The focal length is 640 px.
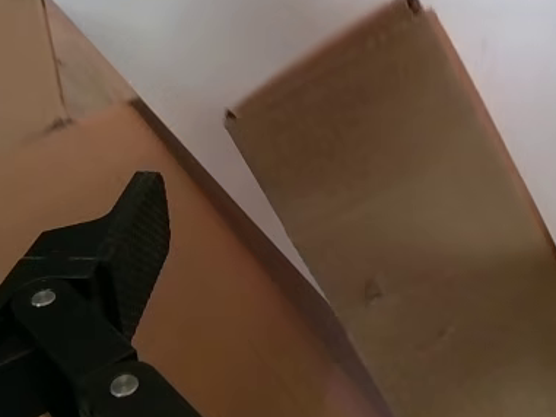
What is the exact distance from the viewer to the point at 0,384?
0.106 m

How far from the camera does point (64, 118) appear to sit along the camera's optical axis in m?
0.371

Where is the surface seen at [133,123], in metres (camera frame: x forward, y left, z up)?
(0.413, 0.092, 0.055)

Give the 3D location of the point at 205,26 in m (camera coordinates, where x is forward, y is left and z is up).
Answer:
(0.394, 0.045, 0.114)

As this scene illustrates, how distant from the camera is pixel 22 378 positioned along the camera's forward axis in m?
0.108

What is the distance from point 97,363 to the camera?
95mm

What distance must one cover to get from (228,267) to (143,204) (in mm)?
271

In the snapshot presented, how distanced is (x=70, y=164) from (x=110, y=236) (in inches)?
9.22

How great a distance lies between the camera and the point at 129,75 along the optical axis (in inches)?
16.27

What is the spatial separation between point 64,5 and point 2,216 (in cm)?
17.3

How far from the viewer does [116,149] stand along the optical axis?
387 millimetres

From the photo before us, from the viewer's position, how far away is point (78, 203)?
337 mm

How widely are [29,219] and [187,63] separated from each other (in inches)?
5.86

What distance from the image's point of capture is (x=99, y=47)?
1.347 feet

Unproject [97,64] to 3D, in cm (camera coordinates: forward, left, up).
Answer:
(42.3, 11.8, 9.5)

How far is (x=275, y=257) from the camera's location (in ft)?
1.518

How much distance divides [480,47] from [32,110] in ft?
0.873
